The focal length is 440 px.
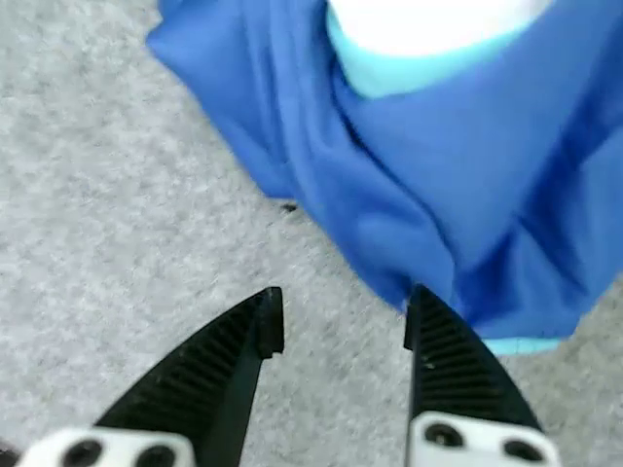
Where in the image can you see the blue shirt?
(458, 175)

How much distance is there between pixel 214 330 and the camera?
10.9cm

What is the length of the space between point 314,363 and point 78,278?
0.396ft

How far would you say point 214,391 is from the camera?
0.09 metres

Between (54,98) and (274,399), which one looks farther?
(274,399)

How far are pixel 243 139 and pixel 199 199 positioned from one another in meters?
0.04

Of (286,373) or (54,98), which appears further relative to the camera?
(286,373)

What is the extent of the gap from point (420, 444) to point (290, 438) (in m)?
0.19

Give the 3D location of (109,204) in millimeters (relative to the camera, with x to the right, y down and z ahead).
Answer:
(-82, -10, 191)

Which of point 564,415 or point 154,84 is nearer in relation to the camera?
point 154,84

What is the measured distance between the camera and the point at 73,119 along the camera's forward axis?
176 mm

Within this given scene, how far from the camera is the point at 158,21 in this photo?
0.16 metres

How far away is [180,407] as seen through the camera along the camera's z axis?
0.09 meters

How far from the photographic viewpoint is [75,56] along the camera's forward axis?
16.7cm

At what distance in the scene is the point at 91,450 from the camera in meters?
0.07

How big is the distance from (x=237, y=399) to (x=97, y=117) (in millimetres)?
131

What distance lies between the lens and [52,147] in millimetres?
181

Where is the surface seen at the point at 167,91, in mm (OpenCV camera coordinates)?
(-51, -53, 172)
